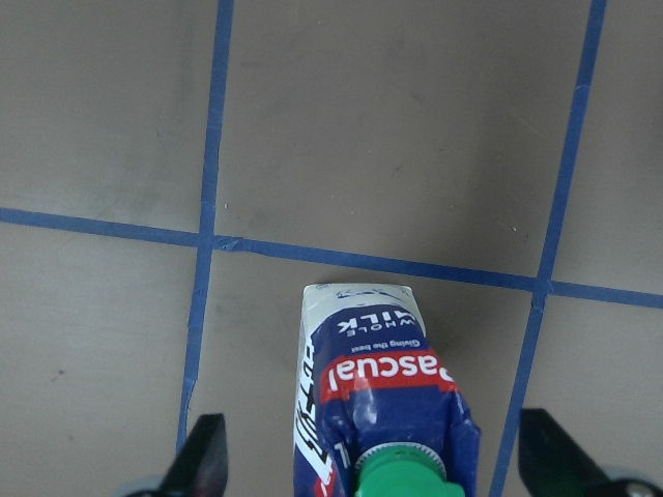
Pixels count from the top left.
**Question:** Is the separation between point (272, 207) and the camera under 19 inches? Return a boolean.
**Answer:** True

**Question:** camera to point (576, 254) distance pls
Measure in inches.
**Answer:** 13.2

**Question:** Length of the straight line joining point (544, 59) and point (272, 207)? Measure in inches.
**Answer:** 8.0

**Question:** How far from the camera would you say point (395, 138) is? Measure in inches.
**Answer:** 12.6

